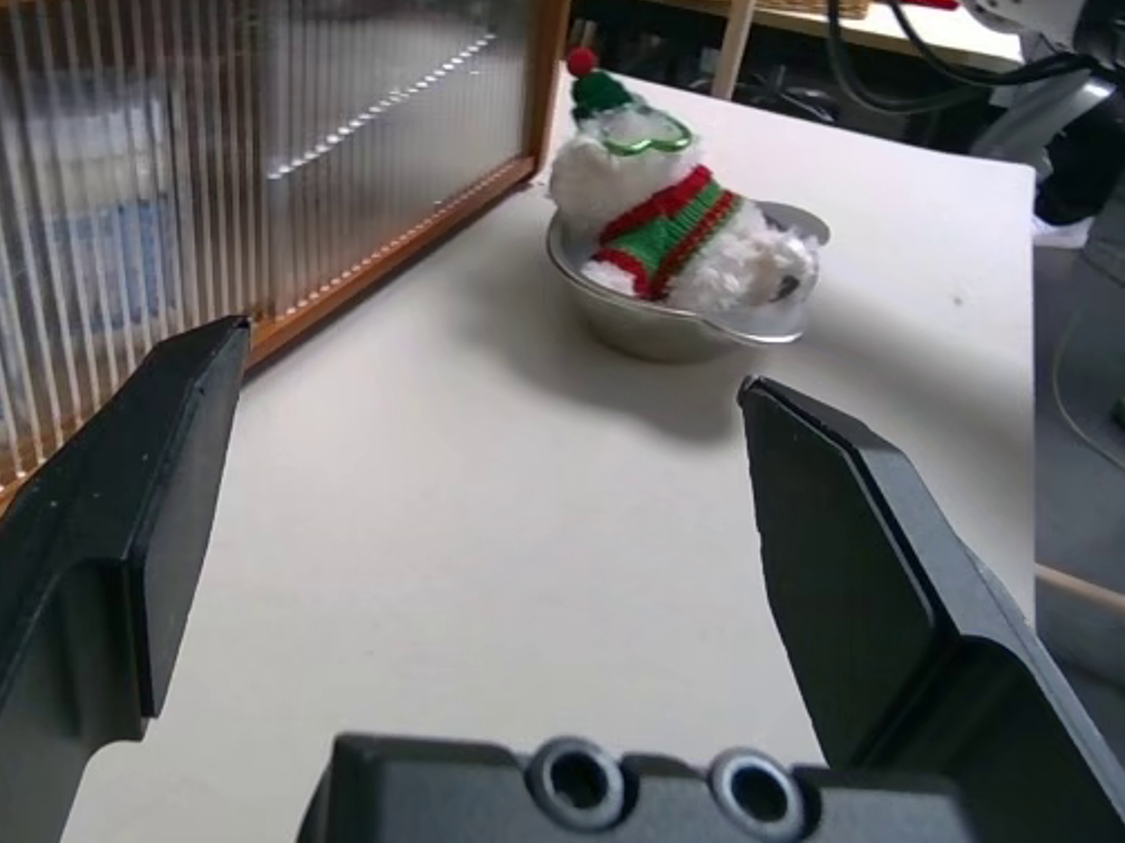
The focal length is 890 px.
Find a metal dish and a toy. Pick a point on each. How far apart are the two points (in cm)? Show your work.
Metal dish: at (647, 329), depth: about 36.9 cm
Toy: at (685, 244), depth: about 37.5 cm
Difference across the image: about 4.0 cm
Depth difference = 37.5 - 36.9 = 0.6 cm
Total distance = sqrt(difference across the image^2 + depth difference^2) = sqrt(4.0^2 + 0.6^2) = 4.0 cm
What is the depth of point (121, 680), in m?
0.073
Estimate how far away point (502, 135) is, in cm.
47.1
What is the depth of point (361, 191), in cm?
36.9
